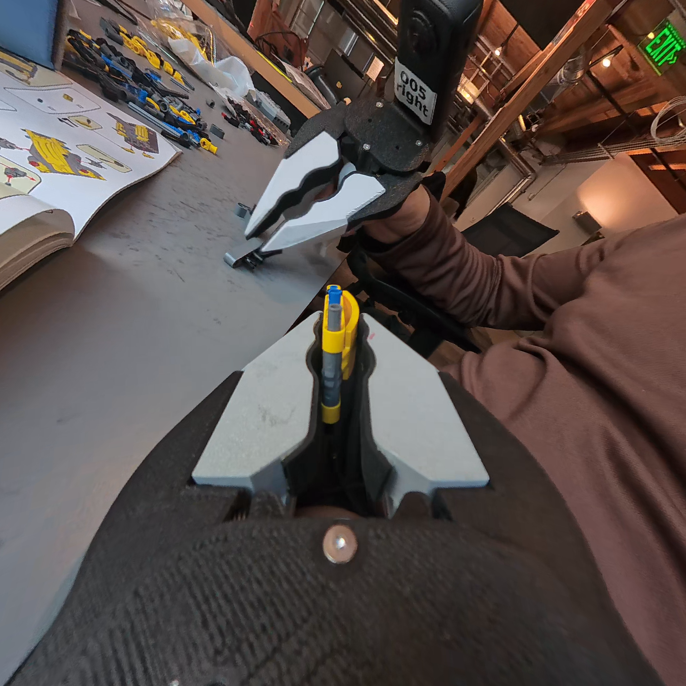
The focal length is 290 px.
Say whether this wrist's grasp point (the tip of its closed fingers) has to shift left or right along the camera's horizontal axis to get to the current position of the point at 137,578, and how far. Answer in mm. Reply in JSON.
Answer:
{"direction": "left", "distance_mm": 33}

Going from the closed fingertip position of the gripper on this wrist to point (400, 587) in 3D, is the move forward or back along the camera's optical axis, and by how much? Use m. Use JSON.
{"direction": "back", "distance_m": 0.107}

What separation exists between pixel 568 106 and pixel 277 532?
7111 millimetres

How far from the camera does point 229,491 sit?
0.06 meters

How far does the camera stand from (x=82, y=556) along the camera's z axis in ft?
0.22

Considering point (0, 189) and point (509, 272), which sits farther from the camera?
point (509, 272)

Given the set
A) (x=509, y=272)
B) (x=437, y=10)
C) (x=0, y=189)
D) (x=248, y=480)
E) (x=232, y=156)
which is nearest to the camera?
(x=248, y=480)

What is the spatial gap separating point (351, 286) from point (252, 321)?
0.26 metres

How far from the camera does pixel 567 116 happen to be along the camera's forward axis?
15.182 feet

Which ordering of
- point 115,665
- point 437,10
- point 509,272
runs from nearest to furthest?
1. point 115,665
2. point 437,10
3. point 509,272

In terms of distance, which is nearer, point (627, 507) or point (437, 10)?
point (437, 10)

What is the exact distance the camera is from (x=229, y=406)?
0.08 m

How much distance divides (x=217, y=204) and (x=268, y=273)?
0.262 feet

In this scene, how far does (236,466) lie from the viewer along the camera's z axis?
0.07 meters

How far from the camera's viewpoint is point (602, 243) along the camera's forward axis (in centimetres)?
36.6

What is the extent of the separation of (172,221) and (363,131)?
0.497 ft

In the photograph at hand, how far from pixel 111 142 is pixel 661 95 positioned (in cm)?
538.3

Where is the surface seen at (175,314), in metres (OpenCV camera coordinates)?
(-0.076, -0.013, 0.131)

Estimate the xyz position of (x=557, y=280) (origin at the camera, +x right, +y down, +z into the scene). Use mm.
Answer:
(290, -84, 389)

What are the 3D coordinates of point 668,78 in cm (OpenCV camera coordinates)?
(318.3, -258.9, 281.3)

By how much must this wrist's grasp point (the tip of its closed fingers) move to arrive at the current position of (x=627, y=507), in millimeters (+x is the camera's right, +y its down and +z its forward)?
(170, 113, 20)

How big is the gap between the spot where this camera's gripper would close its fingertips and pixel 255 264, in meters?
0.09

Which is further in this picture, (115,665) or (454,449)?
(454,449)

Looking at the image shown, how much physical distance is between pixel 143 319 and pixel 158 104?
279 mm

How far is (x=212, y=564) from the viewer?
4.7cm

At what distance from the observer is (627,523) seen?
6.61 inches

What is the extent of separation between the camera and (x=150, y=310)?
125 millimetres
